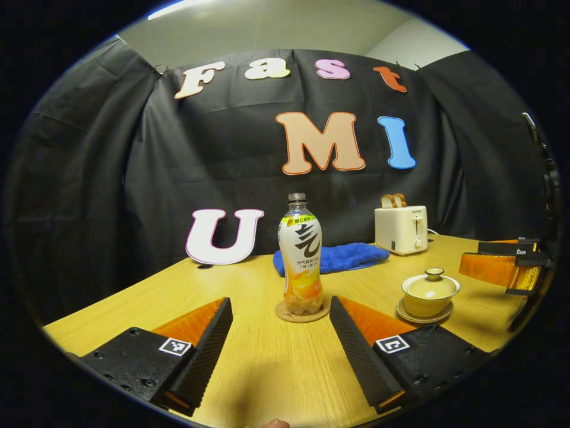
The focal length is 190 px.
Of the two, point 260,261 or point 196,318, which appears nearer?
point 196,318

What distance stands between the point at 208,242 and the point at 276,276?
343 millimetres

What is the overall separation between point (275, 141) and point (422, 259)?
79.0cm

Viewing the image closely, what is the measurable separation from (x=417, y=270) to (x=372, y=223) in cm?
40.7

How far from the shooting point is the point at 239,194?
0.822m

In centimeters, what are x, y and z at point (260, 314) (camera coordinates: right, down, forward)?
(-3.9, 19.1, 27.7)

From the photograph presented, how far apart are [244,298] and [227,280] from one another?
131 millimetres

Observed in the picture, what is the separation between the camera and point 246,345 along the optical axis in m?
0.187

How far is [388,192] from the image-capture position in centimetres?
76.1

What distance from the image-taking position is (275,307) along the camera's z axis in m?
0.293

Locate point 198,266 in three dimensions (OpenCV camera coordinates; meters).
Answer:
(-0.309, 0.211, 0.607)

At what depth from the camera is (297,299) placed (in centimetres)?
25.3

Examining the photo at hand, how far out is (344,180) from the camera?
768 millimetres

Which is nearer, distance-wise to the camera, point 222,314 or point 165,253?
point 222,314

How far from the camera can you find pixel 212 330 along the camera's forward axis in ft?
0.286

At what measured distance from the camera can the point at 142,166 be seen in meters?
0.674

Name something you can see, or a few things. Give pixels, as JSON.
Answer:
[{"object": "water bottle", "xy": [300, 255]}, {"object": "desk", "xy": [268, 368]}]

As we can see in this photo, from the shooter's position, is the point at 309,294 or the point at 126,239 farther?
the point at 126,239
